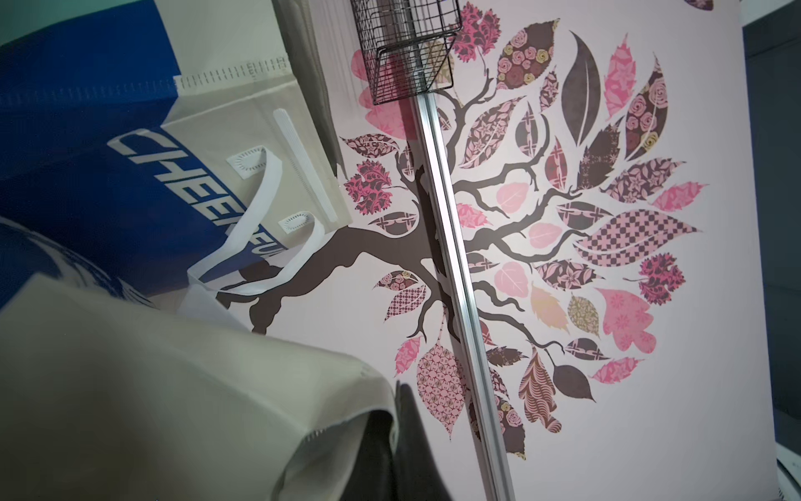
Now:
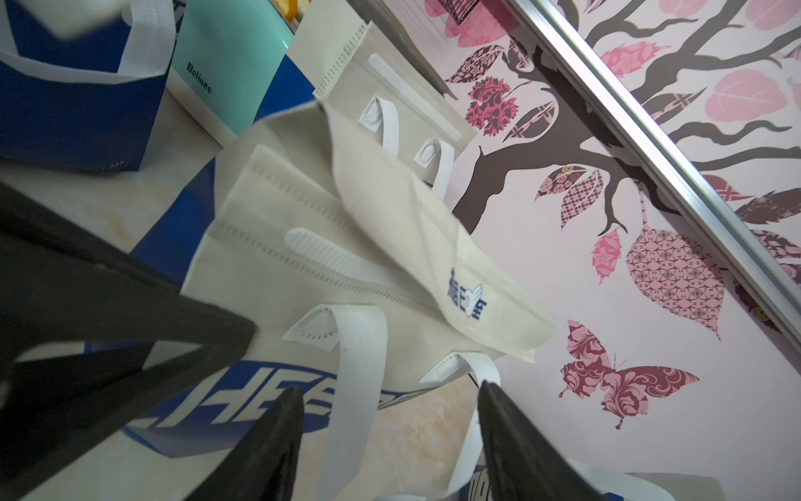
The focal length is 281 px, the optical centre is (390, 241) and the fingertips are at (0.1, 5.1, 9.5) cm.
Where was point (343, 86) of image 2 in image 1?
[223, 115]
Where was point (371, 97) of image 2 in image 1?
[257, 144]
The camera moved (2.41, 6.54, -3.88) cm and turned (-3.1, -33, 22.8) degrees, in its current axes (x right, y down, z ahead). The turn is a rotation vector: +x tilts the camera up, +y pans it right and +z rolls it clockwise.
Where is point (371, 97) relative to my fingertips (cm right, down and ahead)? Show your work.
In image 1: (257, 144)
Lens distortion: small, but non-square pixels can throw off triangulation
Estimated depth: about 26.5 cm
Right of the camera: about -1.8 cm
Down from the camera: about -12.5 cm
From the fingertips = (right, down, depth) - fingertips = (-1.8, -12.5, 26.5) - (0.1, 5.1, 9.5) = (-1.9, -17.6, 17.0) cm
Is that point where the fingertips would close? no
